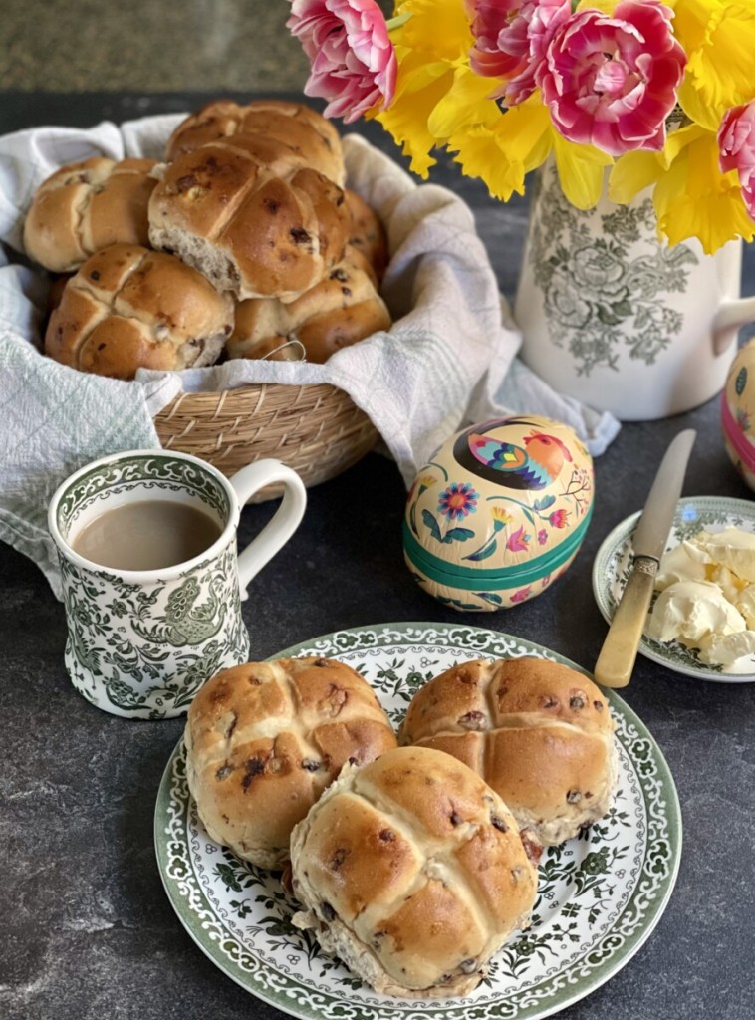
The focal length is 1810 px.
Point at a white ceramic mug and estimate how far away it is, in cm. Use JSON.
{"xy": [162, 605], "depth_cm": 68.6}
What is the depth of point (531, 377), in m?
0.865
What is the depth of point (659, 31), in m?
0.609
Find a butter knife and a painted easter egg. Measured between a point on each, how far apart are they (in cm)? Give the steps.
Butter knife: pixel (643, 565), depth ≈ 74.8 cm
Painted easter egg: pixel (498, 513), depth ≈ 73.0 cm
Offset in the image plane ≈ 6.5 cm
Depth offset = 74.8 - 73.0 = 1.8 cm
Distance = sqrt(offset in the image plane^2 + depth offset^2) = sqrt(6.5^2 + 1.8^2) = 6.7 cm
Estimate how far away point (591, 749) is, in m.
0.651
